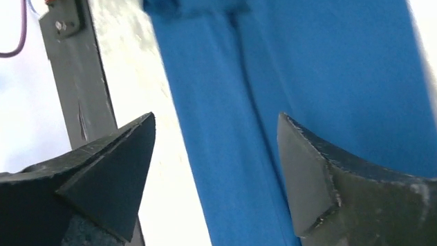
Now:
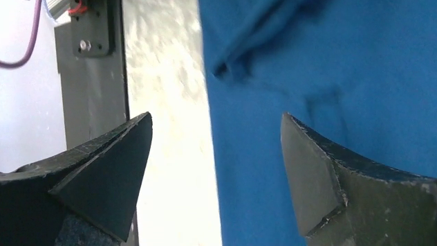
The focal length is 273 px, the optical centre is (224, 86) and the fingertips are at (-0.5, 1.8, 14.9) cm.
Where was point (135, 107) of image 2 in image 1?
[109, 70]
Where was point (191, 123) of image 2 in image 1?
[151, 70]
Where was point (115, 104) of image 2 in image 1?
[94, 72]
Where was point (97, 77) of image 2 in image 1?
[76, 53]
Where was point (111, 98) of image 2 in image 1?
[90, 68]
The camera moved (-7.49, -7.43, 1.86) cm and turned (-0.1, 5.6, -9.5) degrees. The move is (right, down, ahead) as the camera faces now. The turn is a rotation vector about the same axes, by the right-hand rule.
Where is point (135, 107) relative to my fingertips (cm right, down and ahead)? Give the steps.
In image 1: (109, 70)
Lens distortion: small
Corrected for the turn = (109, 70) rotated by (0.1, -5.6, 9.5) degrees = (81, 47)
Disparity in y = 47 - 107 = -60 px
Pixels from centre = 47 - 86 = -39 px
Depth = (focal length * move down - pixels from centre * move ahead) / disparity = (273 * (-7.43) - (-39) * 1.86) / (-60) = (-2028.39 - (-72.54)) / (-60) = -1955.85 / (-60) = 32.6 cm
Right of the camera = (x - centre x) * depth / focal length = (135 - 224) * 32.6 / 273 = -10.6 cm
Down from the camera = (y - centre y) * depth / focal length = (107 - 86) * 32.6 / 273 = 2.5 cm
From the fingertips = (right, down, depth) - fingertips = (-10.6, 2.5, 32.6) - (-0.5, 1.8, 14.9) = (-10.1, 0.7, 17.7) cm
Between the fingers? no
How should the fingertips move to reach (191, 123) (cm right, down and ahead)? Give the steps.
In image 1: (151, 70)
Lens distortion: small
Corrected for the turn = (151, 70) rotated by (0.1, -5.6, 9.5) degrees = (126, 55)
Disparity in y = 55 - 123 = -68 px
Pixels from centre = 55 - 86 = -31 px
Depth = (focal length * move down - pixels from centre * move ahead) / disparity = (273 * (-7.43) - (-31) * 1.86) / (-68) = (-2028.39 - (-57.66)) / (-68) = -1970.73 / (-68) = 29.0 cm
Right of the camera = (x - centre x) * depth / focal length = (191 - 224) * 29.0 / 273 = -3.5 cm
Down from the camera = (y - centre y) * depth / focal length = (123 - 86) * 29.0 / 273 = 3.9 cm
From the fingertips = (right, down, depth) - fingertips = (-3.5, 3.9, 29.0) - (-0.5, 1.8, 14.9) = (-3.0, 2.1, 14.1) cm
Between the fingers? no
